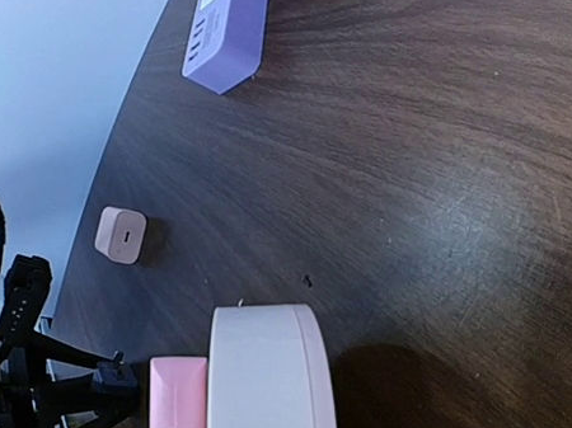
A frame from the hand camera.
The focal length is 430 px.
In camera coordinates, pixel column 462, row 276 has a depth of 14cm.
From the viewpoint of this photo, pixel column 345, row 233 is 18cm away.
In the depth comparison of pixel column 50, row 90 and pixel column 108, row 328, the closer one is pixel column 108, row 328.
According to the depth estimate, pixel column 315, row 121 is 21cm from the camera.
